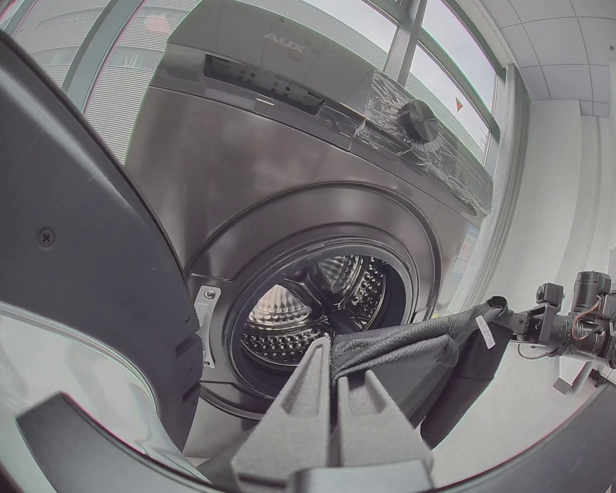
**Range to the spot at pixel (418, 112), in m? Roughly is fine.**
0.19 metres

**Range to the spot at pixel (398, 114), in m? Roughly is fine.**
0.20 metres

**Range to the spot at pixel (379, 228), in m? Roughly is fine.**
0.26 metres

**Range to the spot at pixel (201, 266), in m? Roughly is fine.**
0.20 metres

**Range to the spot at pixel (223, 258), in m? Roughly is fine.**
0.21 metres

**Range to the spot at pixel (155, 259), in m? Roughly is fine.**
0.11 metres

